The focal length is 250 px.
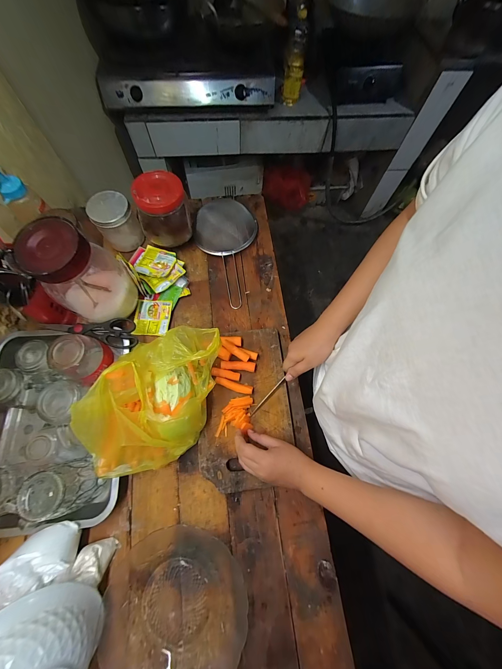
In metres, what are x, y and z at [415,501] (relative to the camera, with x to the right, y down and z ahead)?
(0.198, 0.201, 0.296)

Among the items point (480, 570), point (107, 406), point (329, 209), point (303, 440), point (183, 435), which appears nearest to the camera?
point (480, 570)

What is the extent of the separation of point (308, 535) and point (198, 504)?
199 mm

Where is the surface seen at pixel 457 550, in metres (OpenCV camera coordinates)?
(0.200, 0.209, 0.237)

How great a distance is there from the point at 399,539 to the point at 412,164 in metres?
1.733

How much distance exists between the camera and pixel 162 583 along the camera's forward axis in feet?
1.327

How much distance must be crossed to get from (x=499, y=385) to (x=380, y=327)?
10.1 cm

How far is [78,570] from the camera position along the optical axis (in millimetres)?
373

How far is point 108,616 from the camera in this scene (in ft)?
1.258

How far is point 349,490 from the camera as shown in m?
0.344

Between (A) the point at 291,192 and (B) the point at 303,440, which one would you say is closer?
(B) the point at 303,440

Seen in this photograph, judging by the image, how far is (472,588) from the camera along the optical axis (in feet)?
0.732

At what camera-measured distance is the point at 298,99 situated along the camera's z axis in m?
1.142

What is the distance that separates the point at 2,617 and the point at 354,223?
2013 millimetres

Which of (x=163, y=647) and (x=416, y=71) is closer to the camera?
(x=163, y=647)

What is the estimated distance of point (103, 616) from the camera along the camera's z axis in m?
0.378

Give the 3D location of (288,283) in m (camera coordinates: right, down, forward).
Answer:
(0.220, -0.304, 1.461)

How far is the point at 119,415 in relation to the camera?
360 millimetres

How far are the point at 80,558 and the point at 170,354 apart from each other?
1.118 ft

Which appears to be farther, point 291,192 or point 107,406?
point 291,192

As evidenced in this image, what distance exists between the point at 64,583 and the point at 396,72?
1.939m

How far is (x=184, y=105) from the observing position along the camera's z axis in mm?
1036

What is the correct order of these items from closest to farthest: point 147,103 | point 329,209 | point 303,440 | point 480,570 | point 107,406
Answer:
point 480,570
point 107,406
point 303,440
point 147,103
point 329,209
